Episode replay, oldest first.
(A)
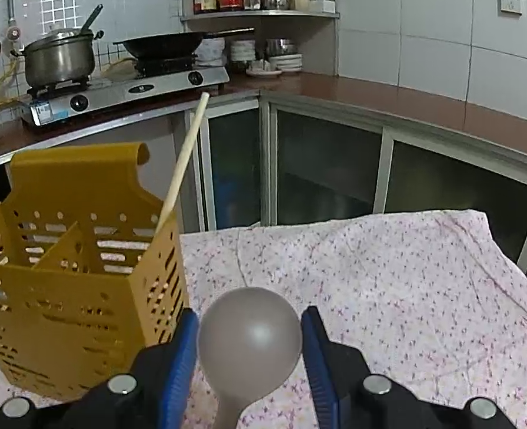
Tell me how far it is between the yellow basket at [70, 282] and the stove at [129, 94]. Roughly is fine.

40 in.

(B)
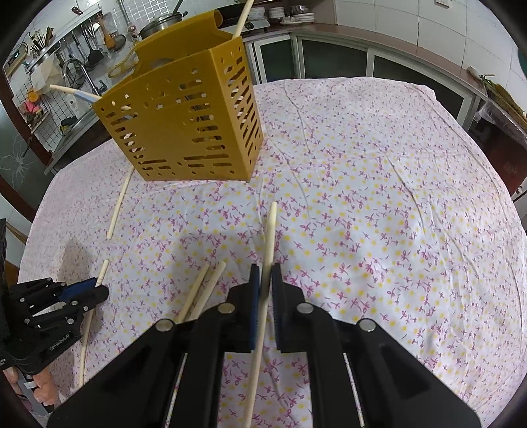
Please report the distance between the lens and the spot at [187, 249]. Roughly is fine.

7 in.

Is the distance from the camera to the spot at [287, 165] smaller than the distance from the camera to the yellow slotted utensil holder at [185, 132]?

No.

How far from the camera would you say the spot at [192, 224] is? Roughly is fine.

7 in.

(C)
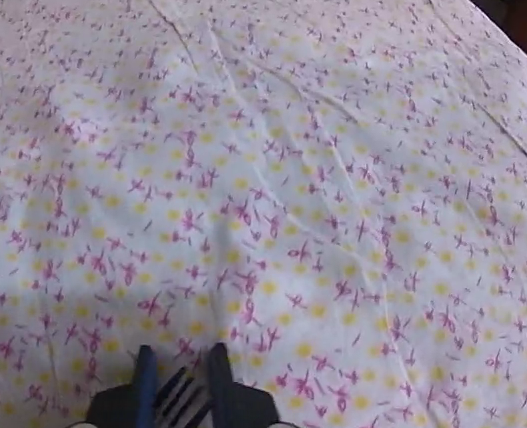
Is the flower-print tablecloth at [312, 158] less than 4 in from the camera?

No.

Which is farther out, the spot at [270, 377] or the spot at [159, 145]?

The spot at [159, 145].

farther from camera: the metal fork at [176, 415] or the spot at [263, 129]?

The spot at [263, 129].

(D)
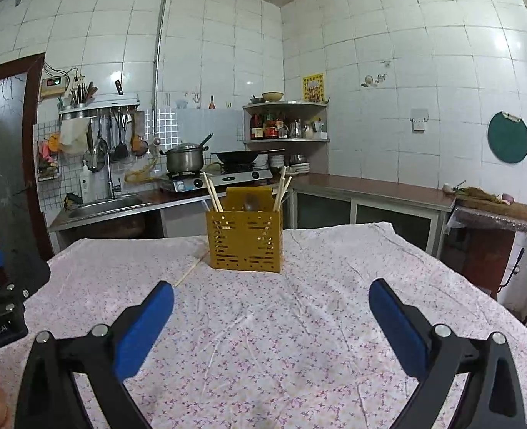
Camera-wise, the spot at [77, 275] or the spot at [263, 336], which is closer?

The spot at [263, 336].

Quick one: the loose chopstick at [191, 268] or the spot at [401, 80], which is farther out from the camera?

The spot at [401, 80].

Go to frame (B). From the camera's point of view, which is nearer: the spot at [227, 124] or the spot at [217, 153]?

The spot at [227, 124].

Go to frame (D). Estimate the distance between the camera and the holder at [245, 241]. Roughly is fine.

19 in.

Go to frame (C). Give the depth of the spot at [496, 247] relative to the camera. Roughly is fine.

6 in.

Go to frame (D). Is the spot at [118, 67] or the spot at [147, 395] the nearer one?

The spot at [147, 395].

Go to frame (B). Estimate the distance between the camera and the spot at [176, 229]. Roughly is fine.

7 in.

